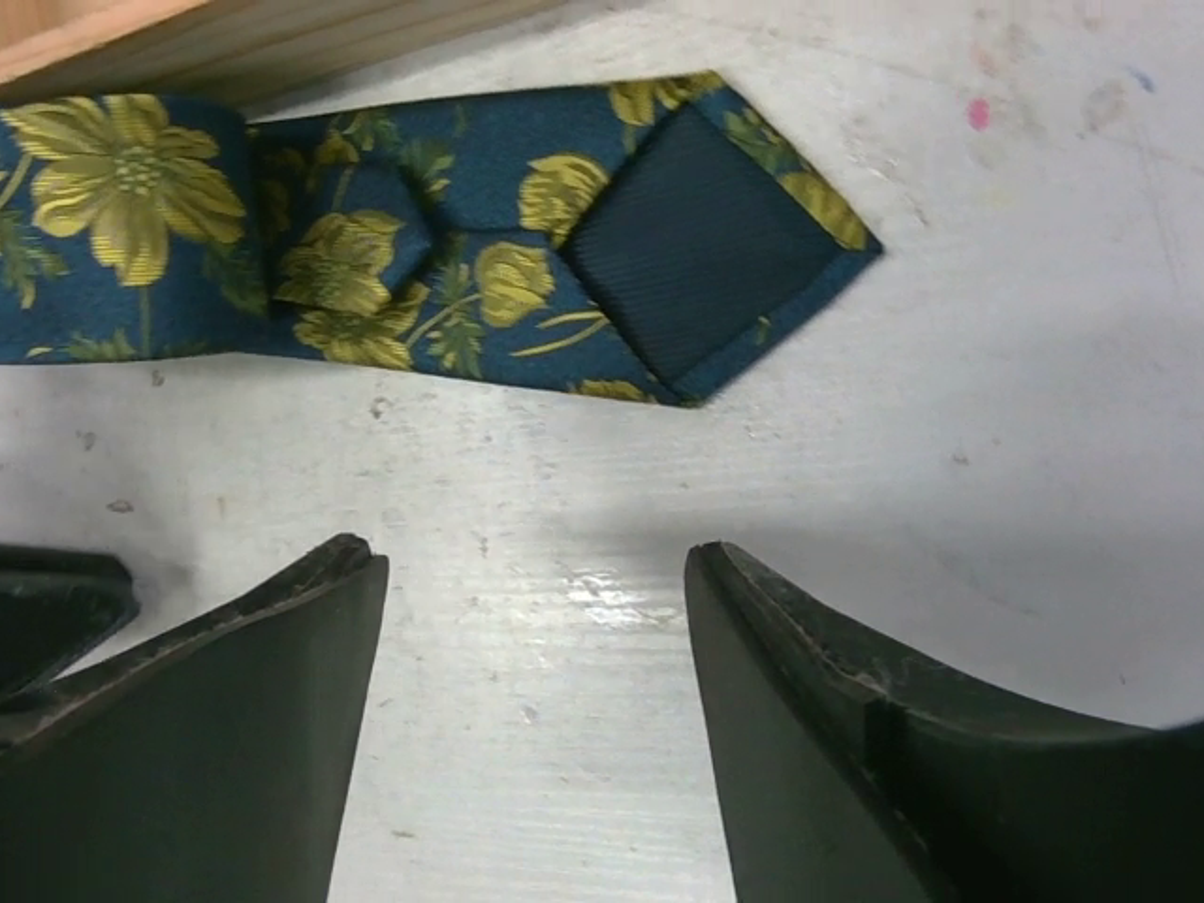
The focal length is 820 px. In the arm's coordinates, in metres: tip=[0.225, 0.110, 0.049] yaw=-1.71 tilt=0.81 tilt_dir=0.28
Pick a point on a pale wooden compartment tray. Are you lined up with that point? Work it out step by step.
Pale wooden compartment tray: pixel (228, 51)
Spot straight below the gripper: (611, 501)
Gap right in the picture ~ -0.082 m
Gap up in the picture ~ 0.101 m
Picture right, in the arm's axes = (cos(yaw), sin(yaw)) = (cos(-1.71), sin(-1.71)) = (-0.139, -0.990)
Picture up, in the arm's axes = (-sin(yaw), cos(yaw)) = (0.990, -0.139)
Move = gap right * picture right + gap up * picture up = -0.082 * (-0.139, -0.990) + 0.101 * (0.990, -0.139) = (0.111, 0.067) m
Target = tip + move = (0.225, 0.110) + (0.111, 0.067) = (0.336, 0.177) m
Length of the move = sqrt(0.111**2 + 0.067**2) = 0.130 m
Lined up (within 0.02 m)? 0.130 >= 0.02, so no
